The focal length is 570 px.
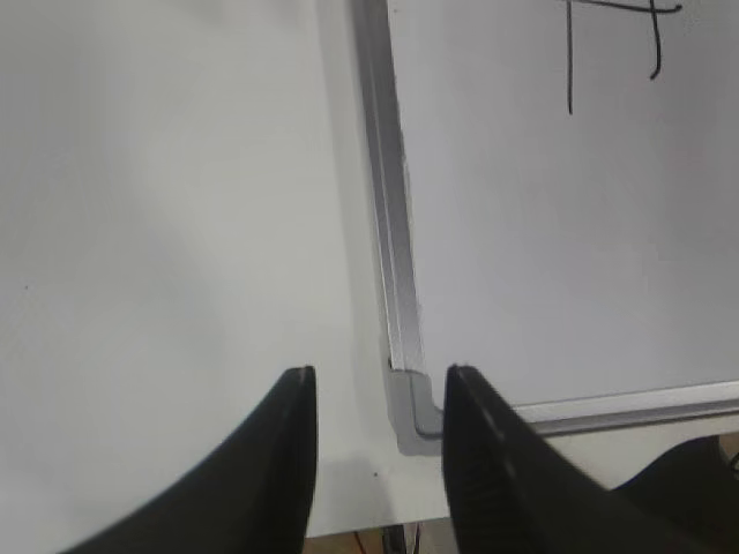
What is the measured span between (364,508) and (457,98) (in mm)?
224

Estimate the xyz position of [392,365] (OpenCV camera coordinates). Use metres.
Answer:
(0.012, 0.057, 0.302)

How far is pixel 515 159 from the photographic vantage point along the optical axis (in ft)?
0.95

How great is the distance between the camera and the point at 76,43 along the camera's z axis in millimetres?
275

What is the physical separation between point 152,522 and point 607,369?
286mm

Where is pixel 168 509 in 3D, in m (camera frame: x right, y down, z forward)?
(-0.024, 0.030, 0.069)

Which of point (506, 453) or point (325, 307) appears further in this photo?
point (325, 307)

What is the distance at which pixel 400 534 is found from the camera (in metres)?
0.33

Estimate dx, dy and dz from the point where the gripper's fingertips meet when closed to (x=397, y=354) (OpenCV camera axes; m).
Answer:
(0.012, 0.016, 0.181)

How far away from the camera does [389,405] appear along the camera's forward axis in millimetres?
305

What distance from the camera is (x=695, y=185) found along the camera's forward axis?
0.970ft

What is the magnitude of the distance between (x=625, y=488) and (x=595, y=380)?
0.224 ft

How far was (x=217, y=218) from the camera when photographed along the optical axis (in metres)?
0.29

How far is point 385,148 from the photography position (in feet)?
0.94

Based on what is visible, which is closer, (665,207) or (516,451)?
(516,451)

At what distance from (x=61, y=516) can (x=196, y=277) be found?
0.15m

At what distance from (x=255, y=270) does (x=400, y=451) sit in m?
0.12

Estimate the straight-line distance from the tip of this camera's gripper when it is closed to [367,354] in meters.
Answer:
0.18

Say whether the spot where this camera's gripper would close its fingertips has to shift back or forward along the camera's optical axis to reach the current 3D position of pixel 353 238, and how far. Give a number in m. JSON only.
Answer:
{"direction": "forward", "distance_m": 0.173}

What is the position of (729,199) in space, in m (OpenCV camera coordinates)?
(0.186, -0.031, 0.297)

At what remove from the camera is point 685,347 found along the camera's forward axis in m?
0.31

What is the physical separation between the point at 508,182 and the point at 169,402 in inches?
8.30

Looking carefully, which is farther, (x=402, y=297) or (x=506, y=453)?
(x=402, y=297)

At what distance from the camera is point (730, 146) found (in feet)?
0.96

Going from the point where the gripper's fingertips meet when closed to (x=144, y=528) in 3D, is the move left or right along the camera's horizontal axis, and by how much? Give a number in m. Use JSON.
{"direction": "left", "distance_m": 0.028}
